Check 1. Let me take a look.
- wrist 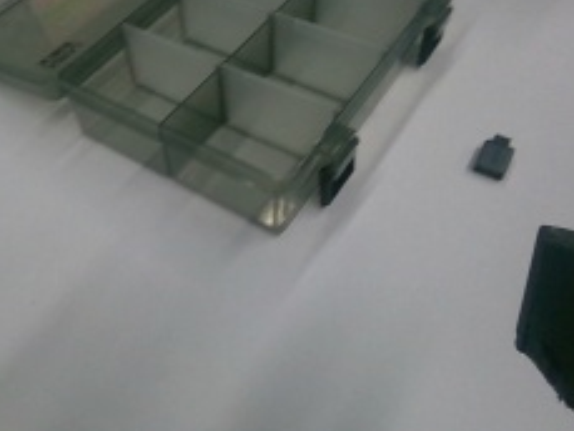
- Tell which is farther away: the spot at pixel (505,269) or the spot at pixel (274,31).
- The spot at pixel (274,31)
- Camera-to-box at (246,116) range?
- 28 cm
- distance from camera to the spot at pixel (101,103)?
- 25 cm
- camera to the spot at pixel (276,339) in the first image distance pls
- 23 cm
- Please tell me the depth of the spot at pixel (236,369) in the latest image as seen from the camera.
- 22 cm
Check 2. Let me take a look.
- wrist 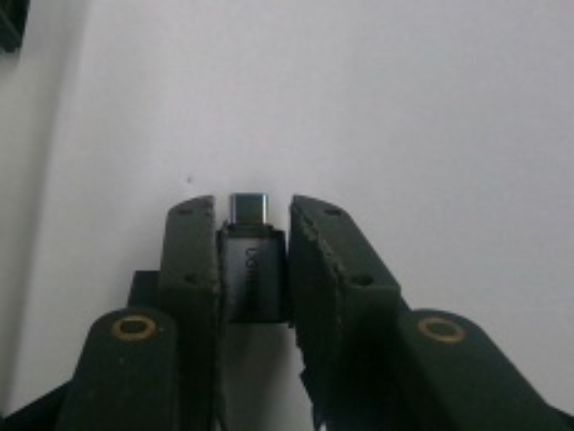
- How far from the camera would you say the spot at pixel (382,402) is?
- 7 cm
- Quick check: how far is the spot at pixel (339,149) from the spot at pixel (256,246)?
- 5 cm
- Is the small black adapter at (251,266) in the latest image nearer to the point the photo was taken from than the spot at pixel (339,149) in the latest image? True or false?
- True
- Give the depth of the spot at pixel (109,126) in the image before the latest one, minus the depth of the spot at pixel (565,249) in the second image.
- 13 cm
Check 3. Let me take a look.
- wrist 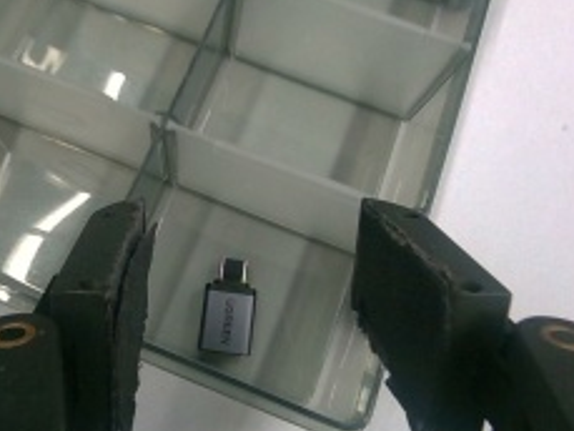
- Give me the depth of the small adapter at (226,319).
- 15 cm
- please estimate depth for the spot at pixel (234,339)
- 15 cm
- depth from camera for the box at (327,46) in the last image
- 16 cm
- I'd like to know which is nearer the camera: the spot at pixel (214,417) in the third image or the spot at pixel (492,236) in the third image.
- The spot at pixel (214,417) in the third image
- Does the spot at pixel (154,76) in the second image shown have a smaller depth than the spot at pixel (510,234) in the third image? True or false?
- True
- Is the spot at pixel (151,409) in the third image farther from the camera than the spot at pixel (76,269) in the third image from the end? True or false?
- False
